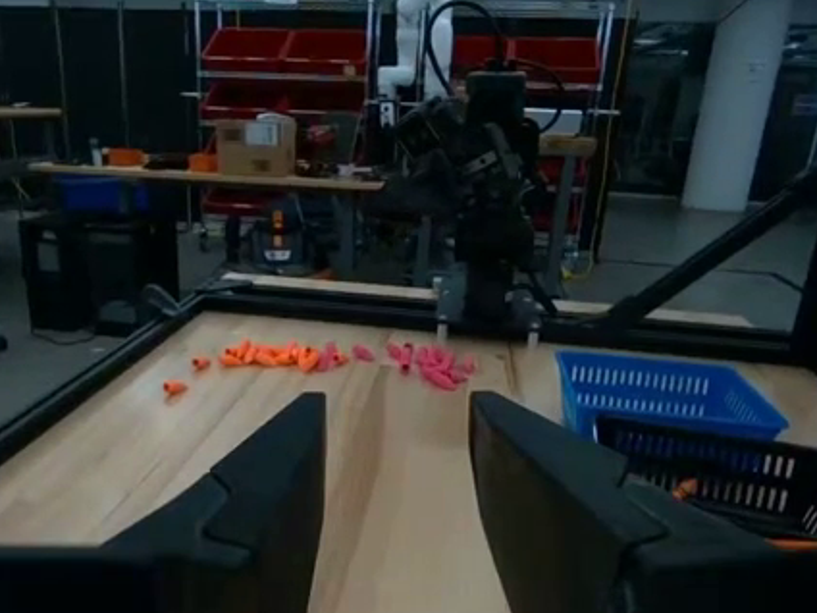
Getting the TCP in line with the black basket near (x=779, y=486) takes 0.286 m to the right and 0.203 m down.
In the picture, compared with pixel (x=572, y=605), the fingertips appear higher.
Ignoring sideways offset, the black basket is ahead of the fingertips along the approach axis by 0.269 m.
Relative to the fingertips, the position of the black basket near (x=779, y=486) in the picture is lower.
